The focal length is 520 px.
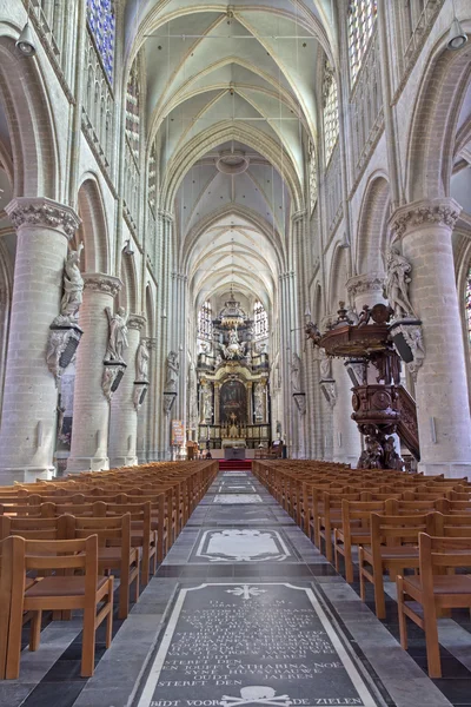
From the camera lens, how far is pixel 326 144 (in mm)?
22062

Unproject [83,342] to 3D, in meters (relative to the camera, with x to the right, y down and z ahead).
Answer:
(-4.32, -0.32, 14.75)

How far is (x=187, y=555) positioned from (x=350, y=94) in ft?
53.0

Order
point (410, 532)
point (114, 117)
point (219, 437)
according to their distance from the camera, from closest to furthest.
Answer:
point (410, 532), point (114, 117), point (219, 437)

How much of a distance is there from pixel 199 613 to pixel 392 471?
666cm

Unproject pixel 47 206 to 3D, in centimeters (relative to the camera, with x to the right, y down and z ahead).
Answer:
(-375, -293, 1041)

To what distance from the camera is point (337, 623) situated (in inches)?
148

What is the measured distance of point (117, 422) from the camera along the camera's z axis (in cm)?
1853

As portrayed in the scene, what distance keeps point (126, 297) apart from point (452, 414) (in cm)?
1346

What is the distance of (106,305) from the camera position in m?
15.2

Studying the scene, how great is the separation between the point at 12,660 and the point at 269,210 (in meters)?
34.1

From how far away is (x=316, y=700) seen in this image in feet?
8.71

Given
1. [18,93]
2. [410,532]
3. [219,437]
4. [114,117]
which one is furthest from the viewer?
[219,437]

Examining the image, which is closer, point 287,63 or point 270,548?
point 270,548

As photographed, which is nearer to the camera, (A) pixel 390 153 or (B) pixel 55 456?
(A) pixel 390 153

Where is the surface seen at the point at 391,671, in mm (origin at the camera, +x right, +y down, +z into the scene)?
(895, 1820, 2988)

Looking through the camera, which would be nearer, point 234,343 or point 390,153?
point 390,153

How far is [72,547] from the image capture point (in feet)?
10.1

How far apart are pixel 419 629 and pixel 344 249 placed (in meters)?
15.9

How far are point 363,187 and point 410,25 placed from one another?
450 centimetres

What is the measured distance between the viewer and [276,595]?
449cm

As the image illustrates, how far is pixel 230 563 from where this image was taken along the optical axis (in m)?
5.69

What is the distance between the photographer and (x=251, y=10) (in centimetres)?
2095
